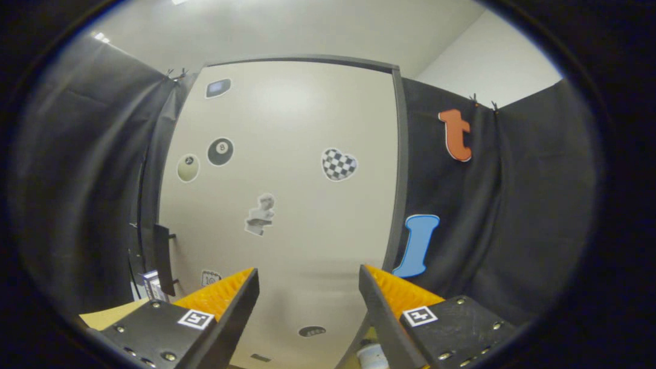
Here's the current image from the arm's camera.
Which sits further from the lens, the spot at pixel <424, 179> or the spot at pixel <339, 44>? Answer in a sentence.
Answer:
Of the pair the spot at pixel <339, 44> and the spot at pixel <424, 179>, the one farther out is the spot at pixel <339, 44>.
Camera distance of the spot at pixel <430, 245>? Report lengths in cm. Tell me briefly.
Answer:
The spot at pixel <430, 245> sits 60.3 cm from the camera.
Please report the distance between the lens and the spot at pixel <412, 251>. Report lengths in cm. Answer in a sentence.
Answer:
The camera is separated from the spot at pixel <412, 251> by 58.8 cm.
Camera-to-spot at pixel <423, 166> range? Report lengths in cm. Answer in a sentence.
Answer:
From where the picture was taken, the spot at pixel <423, 166> is about 60.5 cm away.
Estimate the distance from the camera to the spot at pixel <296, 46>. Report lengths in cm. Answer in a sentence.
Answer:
The spot at pixel <296, 46> has a depth from the camera of 117.9 cm.
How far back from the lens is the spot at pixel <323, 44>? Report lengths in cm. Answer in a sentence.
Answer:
Along the camera's viewing axis, the spot at pixel <323, 44> is 118.7 cm out.
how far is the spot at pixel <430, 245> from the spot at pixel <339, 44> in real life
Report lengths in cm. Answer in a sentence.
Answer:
The distance of the spot at pixel <339, 44> from the spot at pixel <430, 245> is about 165.5 cm.
